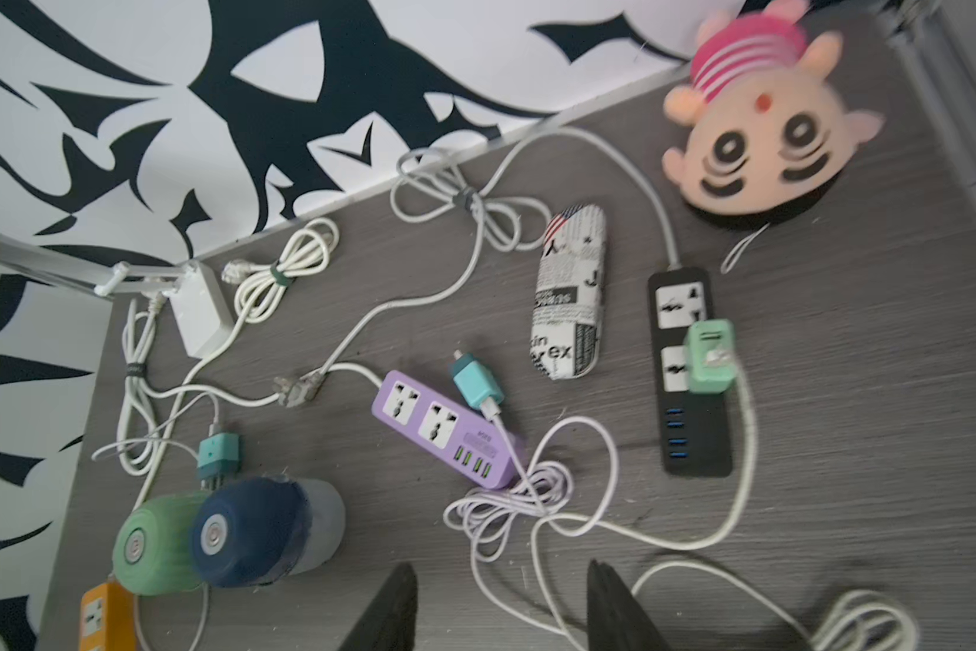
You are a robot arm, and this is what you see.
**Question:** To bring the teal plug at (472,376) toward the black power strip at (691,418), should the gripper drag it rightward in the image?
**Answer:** Yes

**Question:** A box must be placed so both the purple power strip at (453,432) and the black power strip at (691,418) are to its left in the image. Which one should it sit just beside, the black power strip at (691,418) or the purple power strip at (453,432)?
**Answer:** The black power strip

